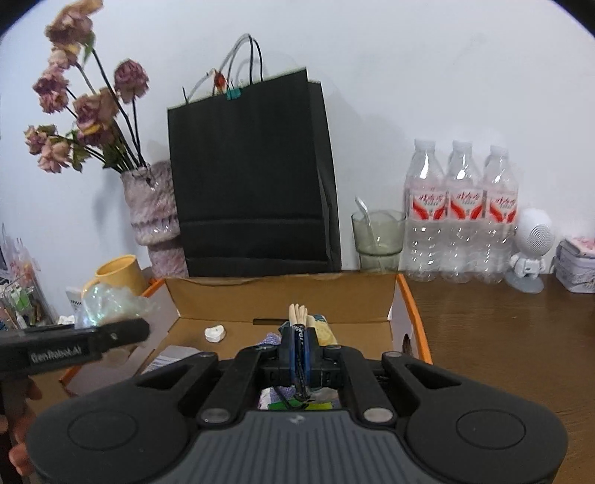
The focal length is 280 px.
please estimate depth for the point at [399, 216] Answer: approximately 43.9 centimeters
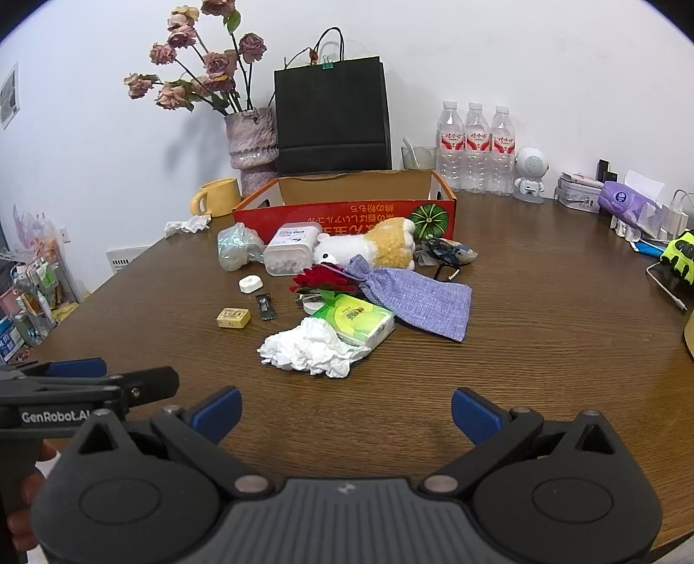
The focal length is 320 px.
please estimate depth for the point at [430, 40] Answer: approximately 53.7 centimeters
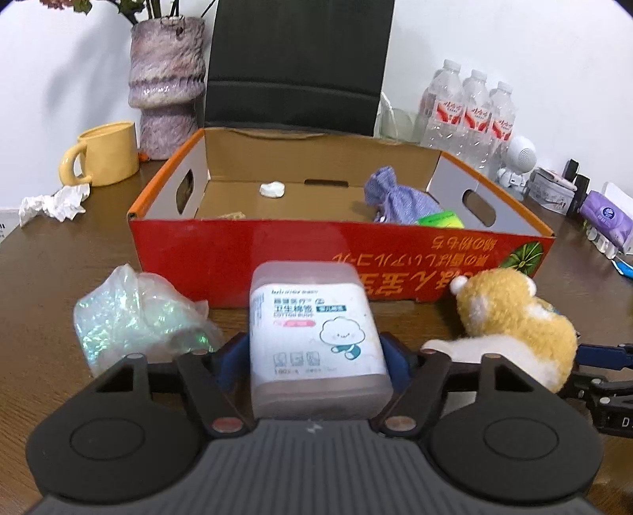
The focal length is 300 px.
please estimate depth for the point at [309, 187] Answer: approximately 36.7 centimeters
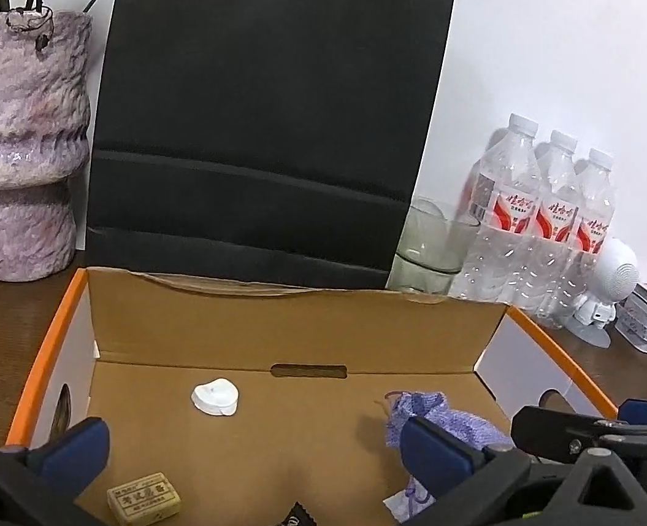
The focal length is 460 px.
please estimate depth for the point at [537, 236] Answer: approximately 47.1 centimeters
